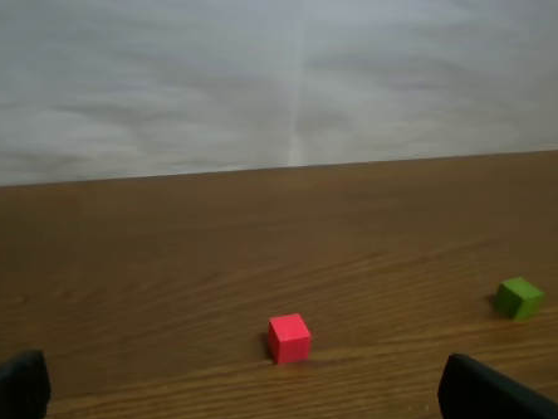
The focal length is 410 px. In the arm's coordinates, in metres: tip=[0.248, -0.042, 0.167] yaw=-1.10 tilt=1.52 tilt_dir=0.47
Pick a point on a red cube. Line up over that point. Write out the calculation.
Red cube: at (288, 339)
Going straight down, the gripper lands: below the picture
Gap right in the picture: about 0.032 m
Gap up in the picture: about 0.163 m
Picture right, in the arm's axes = (cos(yaw), sin(yaw)) = (cos(-1.10), sin(-1.10)) = (0.454, -0.891)
Picture up, in the arm's axes = (-sin(yaw), cos(yaw)) = (0.891, 0.454)
Move = gap right * picture right + gap up * picture up = 0.032 * (0.454, -0.891) + 0.163 * (0.891, 0.454) = (0.160, 0.045) m
New position = tip + move = (0.248, -0.042) + (0.160, 0.045) = (0.408, 0.003) m
Distance to move = sqrt(0.160^2 + 0.045^2) = 0.166 m
Lined up before moving (within 0.02 m)? 0.166 >= 0.02, so no
